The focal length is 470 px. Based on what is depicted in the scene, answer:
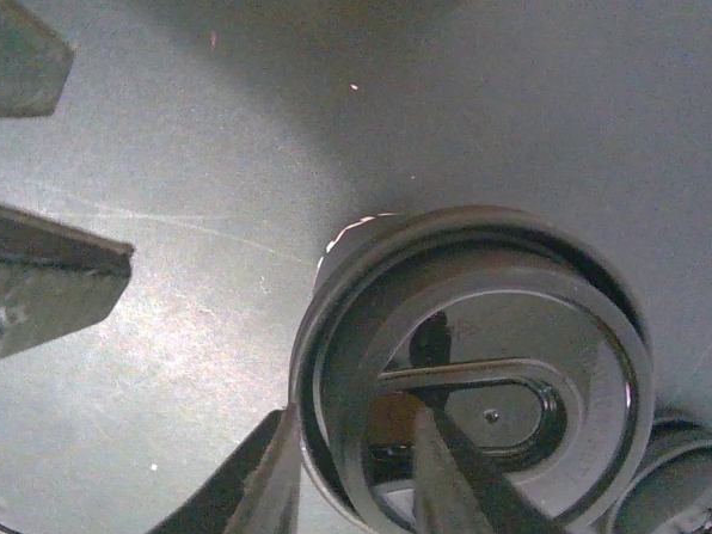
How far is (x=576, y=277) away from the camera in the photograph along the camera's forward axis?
0.09 meters

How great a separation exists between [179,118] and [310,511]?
0.20 metres

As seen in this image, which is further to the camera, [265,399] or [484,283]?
[265,399]

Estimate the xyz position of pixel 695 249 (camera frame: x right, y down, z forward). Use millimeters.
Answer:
(178, -9, 247)

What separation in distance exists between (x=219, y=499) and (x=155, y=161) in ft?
0.56

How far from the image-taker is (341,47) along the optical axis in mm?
198

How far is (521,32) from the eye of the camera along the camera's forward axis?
0.684 feet

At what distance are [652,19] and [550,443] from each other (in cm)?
21.1

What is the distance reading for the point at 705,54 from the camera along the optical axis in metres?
0.22

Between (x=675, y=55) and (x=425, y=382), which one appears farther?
(x=675, y=55)

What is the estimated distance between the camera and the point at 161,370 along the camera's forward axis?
8.53 inches

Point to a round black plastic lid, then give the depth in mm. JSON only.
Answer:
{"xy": [480, 375], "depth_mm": 99}

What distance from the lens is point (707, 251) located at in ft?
0.82

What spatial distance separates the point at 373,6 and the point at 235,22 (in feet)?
0.19

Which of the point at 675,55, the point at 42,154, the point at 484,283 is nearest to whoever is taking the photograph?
the point at 484,283

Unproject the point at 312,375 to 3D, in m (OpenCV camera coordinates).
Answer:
(-0.010, 0.025, 0.108)

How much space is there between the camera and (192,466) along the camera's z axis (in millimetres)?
230

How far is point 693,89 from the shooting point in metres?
0.23
